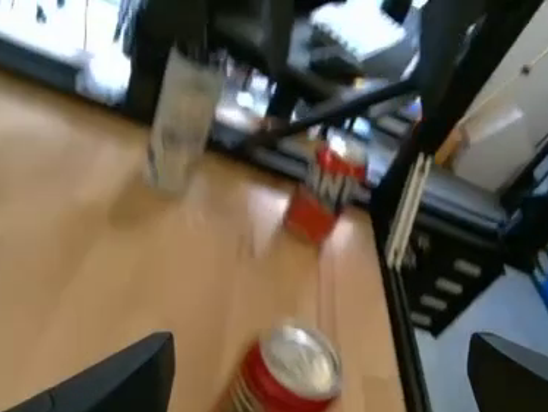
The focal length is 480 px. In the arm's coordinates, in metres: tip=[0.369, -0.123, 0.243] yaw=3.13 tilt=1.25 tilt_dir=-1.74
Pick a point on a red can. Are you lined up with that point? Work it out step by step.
Red can: at (271, 403)
Where the gripper would land, going straight down: below the image
Error right in the image ≈ 0.051 m
Error up in the image ≈ 0.087 m
Image right, in the arm's axes = (cos(yaw), sin(yaw)) = (cos(3.13), sin(3.13)) = (-1.000, 0.012)
Image up, in the arm's axes = (-sin(yaw), cos(yaw)) = (-0.012, -1.000)
Move = error right × image right + error up × image up = 0.051 × (-1.000, 0.012) + 0.087 × (-0.012, -1.000) = (-0.052, -0.086) m
Target = tip + move = (0.369, -0.123) + (-0.052, -0.086) = (0.317, -0.209) m
Length of the move = √((-0.052)² + (-0.086)²) = 0.100 m
Lined up (within 0.02 m)? 0.100 ≥ 0.02, so no
